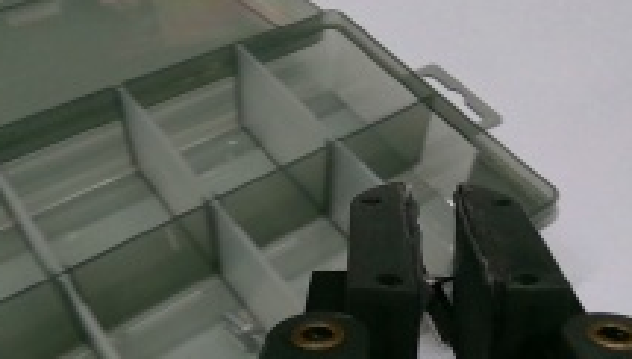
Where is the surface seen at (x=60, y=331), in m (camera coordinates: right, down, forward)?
(-0.077, 0.046, 0.200)

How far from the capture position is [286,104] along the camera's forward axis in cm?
24.3

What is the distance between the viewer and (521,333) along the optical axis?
0.255 ft

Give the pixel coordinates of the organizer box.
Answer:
(121, 225)

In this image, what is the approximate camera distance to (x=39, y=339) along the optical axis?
19.6 cm

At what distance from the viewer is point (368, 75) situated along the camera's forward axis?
27.4cm

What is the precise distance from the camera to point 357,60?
0.907 ft

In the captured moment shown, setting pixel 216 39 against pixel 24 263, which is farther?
pixel 216 39

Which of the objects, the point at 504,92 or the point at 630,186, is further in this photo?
the point at 504,92

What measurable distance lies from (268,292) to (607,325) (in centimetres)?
13.3

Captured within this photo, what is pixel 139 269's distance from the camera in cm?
20.3

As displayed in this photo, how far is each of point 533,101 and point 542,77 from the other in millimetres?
21

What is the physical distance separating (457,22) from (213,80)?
0.504 ft

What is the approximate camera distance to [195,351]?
212 mm

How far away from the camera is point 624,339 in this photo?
2.75 inches

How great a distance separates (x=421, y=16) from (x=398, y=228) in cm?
27.4

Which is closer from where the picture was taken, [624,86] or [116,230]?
[116,230]

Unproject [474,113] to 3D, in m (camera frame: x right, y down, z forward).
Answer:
(0.064, -0.026, 0.253)
